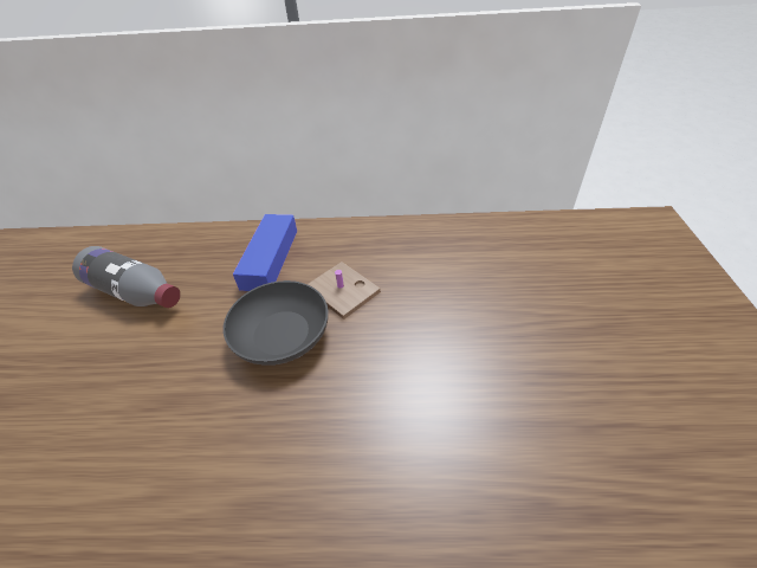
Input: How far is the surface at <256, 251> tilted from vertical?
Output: 90 deg
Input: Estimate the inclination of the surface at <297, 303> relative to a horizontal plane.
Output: 32 deg
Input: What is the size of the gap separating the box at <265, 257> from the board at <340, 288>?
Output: 2 in
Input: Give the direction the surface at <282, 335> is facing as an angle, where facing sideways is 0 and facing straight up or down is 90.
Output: 90 deg
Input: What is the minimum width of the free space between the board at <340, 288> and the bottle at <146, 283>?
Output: 7 in
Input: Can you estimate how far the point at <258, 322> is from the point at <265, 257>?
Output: 4 in
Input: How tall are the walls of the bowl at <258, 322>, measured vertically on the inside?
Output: 1 in
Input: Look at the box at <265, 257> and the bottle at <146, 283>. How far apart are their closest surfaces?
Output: 3 in
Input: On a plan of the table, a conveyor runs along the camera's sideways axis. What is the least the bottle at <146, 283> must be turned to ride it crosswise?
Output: 60 deg
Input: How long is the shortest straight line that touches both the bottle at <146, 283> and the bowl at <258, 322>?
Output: 4 in
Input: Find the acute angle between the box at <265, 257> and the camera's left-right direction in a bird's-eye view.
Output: 83 deg
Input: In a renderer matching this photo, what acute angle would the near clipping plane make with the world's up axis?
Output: 45 deg
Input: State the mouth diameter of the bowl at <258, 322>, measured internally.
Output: 5 in
